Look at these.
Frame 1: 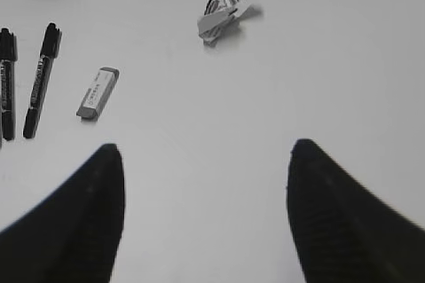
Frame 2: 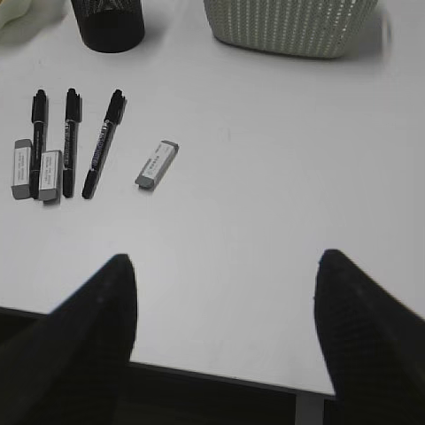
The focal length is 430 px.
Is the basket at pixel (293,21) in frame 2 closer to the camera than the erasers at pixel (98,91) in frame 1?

No

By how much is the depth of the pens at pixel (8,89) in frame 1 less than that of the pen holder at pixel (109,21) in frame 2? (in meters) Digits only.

0.071

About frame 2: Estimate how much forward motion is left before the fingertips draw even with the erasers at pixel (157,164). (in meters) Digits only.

0.283

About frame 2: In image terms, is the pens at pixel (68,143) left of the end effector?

Yes

